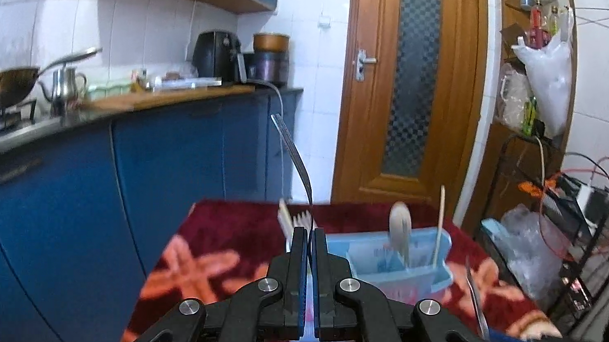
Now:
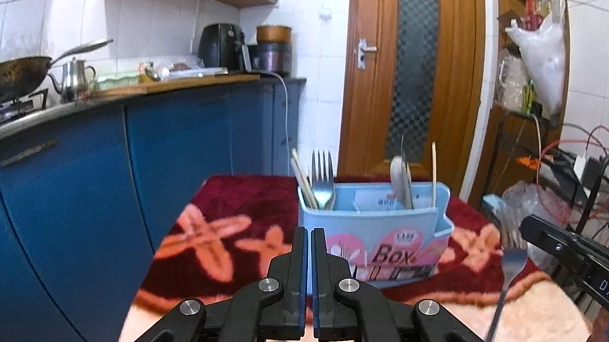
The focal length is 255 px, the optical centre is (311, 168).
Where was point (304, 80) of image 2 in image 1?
[300, 90]
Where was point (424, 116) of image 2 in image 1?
[423, 130]
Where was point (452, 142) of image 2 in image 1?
[451, 156]
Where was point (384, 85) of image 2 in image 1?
[383, 98]
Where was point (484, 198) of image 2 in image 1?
[483, 222]
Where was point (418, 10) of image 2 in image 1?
[419, 21]
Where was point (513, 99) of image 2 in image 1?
[515, 115]
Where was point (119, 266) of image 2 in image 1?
[108, 284]
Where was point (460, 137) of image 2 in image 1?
[458, 152]
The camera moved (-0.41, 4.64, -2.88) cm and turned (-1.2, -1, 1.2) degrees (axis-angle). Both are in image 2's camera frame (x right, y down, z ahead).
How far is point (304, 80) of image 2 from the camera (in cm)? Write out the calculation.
Same point in image 1: (300, 90)
Lens distortion: small
Without the rotation = (300, 90) rotated by (1.2, 1, -1.2) degrees = (303, 84)
Disparity in y = 84 - 80 = 4 px, too small to triangulate
Depth ≈ 155.7 cm
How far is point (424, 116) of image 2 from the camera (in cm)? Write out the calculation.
Same point in image 1: (423, 130)
Lens distortion: too large to triangulate
Depth ≈ 139.9 cm
